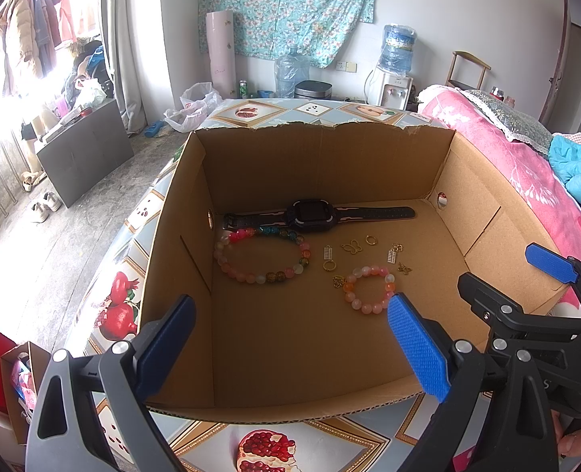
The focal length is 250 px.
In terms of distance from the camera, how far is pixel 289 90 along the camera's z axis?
1.610 metres

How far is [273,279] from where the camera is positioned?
223mm

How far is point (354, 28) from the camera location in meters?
1.324

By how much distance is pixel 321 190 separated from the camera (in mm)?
272

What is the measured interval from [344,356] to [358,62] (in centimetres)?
209.2

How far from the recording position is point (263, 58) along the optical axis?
5.123 ft

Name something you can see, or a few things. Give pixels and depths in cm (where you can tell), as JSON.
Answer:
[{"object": "small pink-orange bead bracelet", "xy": [348, 285]}, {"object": "fruit-print cloth", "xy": [266, 451]}, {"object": "water dispenser", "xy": [394, 70]}, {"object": "large multicolour bead bracelet", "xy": [303, 251]}, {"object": "pink blanket", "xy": [511, 162]}, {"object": "black watch", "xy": [311, 214], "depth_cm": 26.4}]

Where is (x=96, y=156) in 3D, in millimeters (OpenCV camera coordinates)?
(-1059, -424, 971)

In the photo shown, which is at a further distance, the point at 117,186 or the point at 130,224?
the point at 117,186

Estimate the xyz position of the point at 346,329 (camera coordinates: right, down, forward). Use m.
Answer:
(0.048, 0.081, 0.197)

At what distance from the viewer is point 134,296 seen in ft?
0.683

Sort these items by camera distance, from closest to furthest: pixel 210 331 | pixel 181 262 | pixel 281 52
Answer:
1. pixel 181 262
2. pixel 210 331
3. pixel 281 52

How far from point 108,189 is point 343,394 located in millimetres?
1390

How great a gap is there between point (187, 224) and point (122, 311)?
12.8cm

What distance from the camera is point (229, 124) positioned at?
0.445m

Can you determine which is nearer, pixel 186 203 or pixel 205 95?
pixel 186 203

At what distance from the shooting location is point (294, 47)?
147.4 cm

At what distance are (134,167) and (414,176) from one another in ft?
4.563
